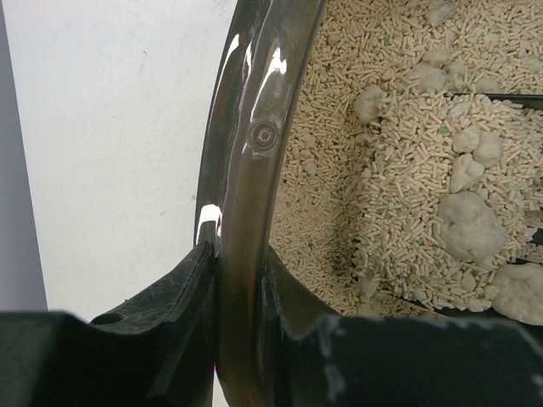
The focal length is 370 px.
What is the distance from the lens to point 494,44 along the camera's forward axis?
0.19m

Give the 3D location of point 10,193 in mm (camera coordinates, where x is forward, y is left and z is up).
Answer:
(437, 326, 12)

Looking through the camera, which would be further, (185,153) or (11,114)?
(11,114)

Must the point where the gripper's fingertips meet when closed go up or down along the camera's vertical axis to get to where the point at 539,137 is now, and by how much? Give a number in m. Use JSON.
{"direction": "up", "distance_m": 0.053}

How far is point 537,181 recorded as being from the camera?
0.659 feet

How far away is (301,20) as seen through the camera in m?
0.11

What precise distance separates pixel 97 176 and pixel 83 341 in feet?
1.28

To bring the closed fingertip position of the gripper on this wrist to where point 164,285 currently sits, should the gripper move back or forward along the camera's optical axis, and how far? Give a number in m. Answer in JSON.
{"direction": "back", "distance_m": 0.053}

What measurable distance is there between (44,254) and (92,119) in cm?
17.3

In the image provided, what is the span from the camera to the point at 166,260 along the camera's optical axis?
36.0 centimetres

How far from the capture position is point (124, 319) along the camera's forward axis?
7.1 centimetres

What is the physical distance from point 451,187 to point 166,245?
25.8cm

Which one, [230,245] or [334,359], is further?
[230,245]

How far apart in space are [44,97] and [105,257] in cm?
19.9

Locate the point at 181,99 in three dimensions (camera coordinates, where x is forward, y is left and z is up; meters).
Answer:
(0.346, 0.086, 0.099)

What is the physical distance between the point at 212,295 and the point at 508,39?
0.19 meters

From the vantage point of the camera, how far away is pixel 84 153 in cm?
39.0

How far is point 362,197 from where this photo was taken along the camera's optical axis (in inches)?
8.33

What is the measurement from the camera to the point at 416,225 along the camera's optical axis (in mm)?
211

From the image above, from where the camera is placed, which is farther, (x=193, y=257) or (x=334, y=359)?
(x=193, y=257)

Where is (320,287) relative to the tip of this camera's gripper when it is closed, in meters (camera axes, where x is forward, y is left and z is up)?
(0.066, -0.042, -0.030)

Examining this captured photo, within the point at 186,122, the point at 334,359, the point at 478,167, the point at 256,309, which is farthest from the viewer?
the point at 186,122

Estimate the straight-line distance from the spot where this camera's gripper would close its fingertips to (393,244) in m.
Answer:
0.10

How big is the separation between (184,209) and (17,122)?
262mm

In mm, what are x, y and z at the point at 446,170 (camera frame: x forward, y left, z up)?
(206, -95, 18)

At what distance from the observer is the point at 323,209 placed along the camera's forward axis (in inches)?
8.44

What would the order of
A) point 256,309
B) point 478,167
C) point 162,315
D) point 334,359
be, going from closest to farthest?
point 334,359, point 162,315, point 256,309, point 478,167
